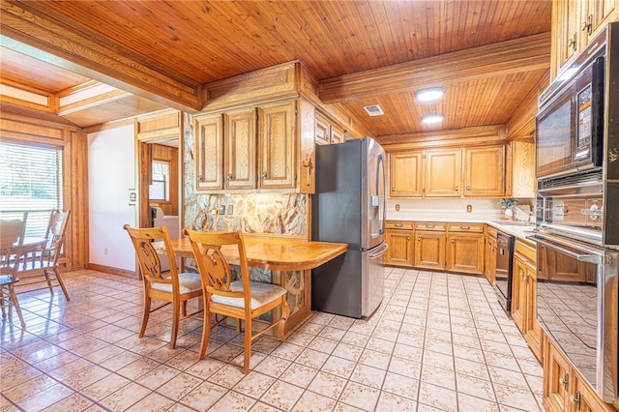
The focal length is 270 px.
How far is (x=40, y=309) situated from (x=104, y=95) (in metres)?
2.74

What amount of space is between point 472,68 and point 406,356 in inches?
100

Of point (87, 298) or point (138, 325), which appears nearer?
point (138, 325)

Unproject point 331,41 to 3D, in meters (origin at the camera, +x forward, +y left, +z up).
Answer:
(2.34, -0.19, 1.42)

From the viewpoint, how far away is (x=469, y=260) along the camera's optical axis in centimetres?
459

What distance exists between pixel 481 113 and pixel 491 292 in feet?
8.53

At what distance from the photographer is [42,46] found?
1.94 metres

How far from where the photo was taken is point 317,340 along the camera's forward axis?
7.99ft

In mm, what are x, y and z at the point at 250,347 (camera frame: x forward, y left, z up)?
(1974, 431, -1027)

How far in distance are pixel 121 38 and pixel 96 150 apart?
3.35 m

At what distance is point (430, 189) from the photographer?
5.20 meters

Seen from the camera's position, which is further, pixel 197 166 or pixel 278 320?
pixel 197 166

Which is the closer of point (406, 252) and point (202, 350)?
point (202, 350)

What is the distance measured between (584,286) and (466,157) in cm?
431

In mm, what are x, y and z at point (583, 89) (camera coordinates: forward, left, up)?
(1092, -1099, 467)

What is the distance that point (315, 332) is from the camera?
8.53 ft

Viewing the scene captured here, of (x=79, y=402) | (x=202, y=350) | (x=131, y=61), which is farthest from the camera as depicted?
(x=131, y=61)

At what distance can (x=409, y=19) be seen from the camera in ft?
6.73

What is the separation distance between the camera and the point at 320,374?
76.9 inches

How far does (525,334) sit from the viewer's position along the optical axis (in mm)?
2438

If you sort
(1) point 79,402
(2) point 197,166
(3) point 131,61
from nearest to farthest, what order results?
(1) point 79,402, (3) point 131,61, (2) point 197,166

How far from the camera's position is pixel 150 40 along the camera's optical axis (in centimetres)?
232

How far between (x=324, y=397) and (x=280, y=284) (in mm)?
1059
